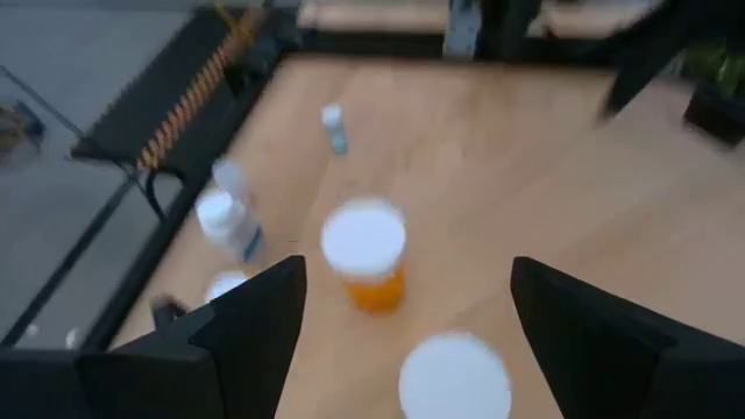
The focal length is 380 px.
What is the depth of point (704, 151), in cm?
27.8
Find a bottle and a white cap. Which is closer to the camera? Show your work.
Bottle: pixel (332, 111), depth ≈ 48.1 cm
White cap: pixel (454, 380), depth ≈ 14.8 cm
Depths: 14.8 < 48.1
Answer: white cap
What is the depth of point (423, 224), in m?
0.27
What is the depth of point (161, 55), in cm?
238.1
